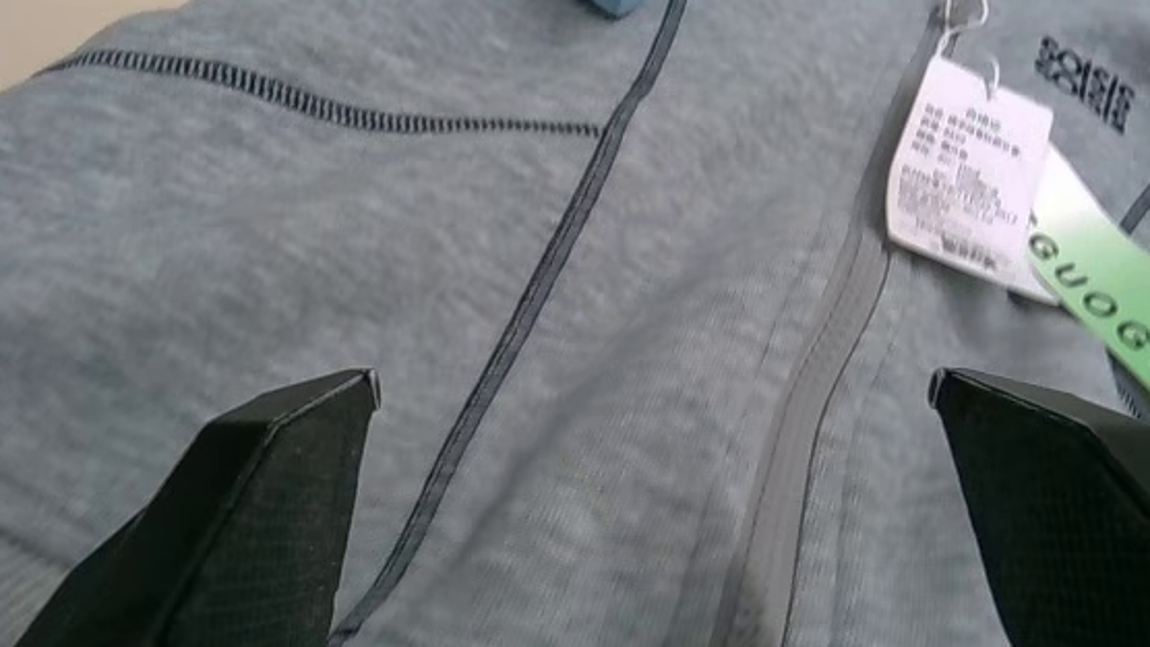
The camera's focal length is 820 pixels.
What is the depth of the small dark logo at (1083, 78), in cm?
27.3
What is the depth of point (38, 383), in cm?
13.0
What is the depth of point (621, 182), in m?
0.19
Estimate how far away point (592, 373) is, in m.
0.15
